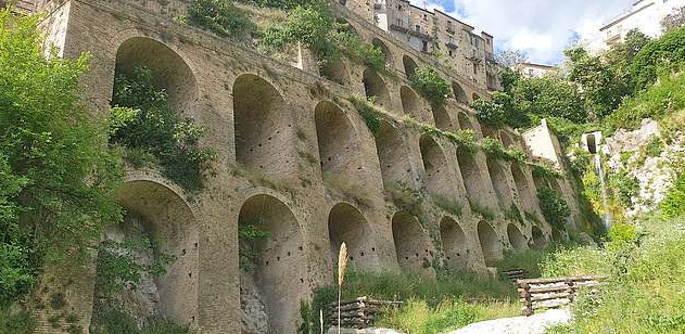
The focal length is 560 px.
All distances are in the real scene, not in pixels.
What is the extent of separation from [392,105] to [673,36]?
2518 centimetres

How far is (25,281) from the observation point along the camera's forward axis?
29.2 feet

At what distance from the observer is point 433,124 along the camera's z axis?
89.7 ft

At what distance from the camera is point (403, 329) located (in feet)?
41.7

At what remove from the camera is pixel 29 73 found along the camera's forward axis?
8.73 metres

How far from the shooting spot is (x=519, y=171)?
29.5 m

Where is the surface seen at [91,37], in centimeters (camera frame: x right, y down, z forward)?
(-592, -306, 1325)

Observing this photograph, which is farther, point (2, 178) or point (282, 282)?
point (282, 282)

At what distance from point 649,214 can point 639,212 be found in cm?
100

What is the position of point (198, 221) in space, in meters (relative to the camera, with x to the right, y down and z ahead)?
(-3.28, 1.25, 12.75)

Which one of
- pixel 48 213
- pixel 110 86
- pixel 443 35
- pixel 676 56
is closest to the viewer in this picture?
pixel 48 213

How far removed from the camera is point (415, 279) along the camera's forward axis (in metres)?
15.7

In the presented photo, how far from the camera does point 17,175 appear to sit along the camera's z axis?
28.0 ft

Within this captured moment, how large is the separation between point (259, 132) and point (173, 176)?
536 centimetres

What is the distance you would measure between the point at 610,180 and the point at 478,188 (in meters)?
11.8

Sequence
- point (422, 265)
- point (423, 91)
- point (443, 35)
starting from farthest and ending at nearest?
1. point (443, 35)
2. point (423, 91)
3. point (422, 265)

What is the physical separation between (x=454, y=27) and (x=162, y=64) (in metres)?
40.5

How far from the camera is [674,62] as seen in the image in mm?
37878

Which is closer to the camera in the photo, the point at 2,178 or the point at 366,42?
the point at 2,178

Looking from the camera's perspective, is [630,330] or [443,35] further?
[443,35]

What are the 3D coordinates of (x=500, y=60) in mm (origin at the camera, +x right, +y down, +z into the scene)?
(15097, -10186, 53544)

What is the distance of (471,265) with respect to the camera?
20.5 meters

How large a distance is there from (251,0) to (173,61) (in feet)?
49.5
